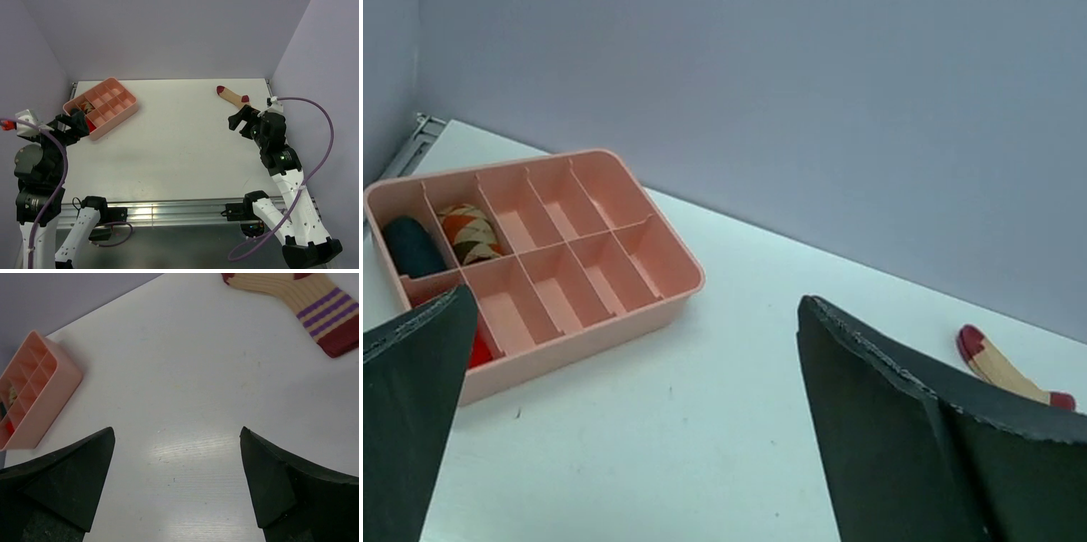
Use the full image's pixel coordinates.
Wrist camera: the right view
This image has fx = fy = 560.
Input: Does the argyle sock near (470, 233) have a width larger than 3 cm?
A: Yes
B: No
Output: A
